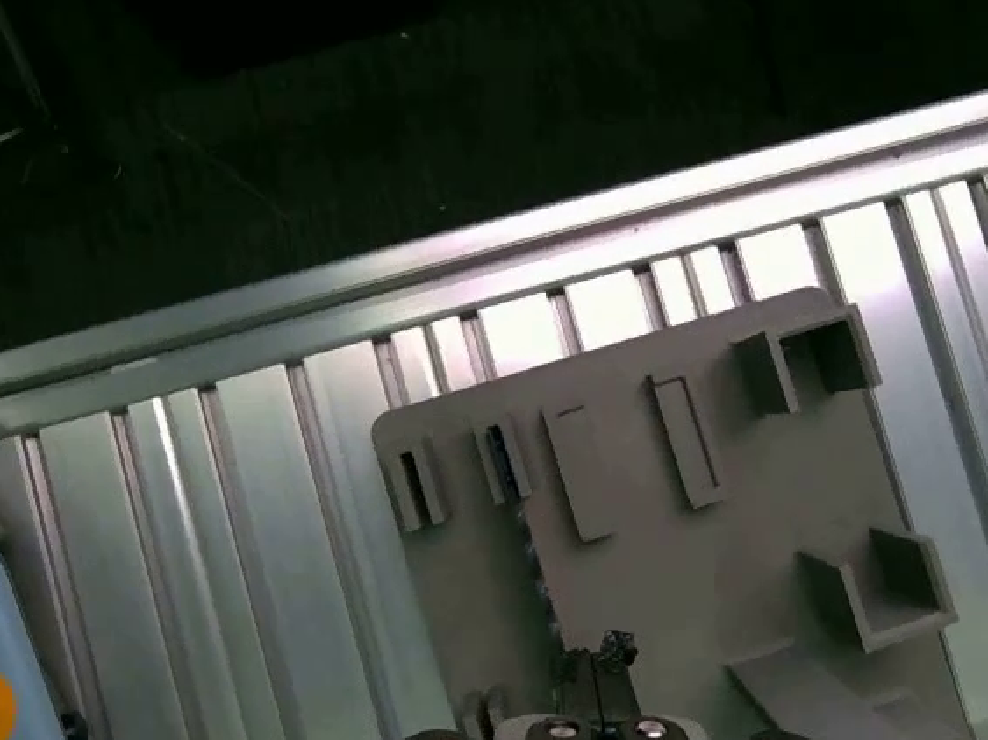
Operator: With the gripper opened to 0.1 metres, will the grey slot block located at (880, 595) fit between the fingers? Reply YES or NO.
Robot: YES.
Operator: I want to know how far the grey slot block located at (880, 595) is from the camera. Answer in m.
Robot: Roughly 0.288 metres.
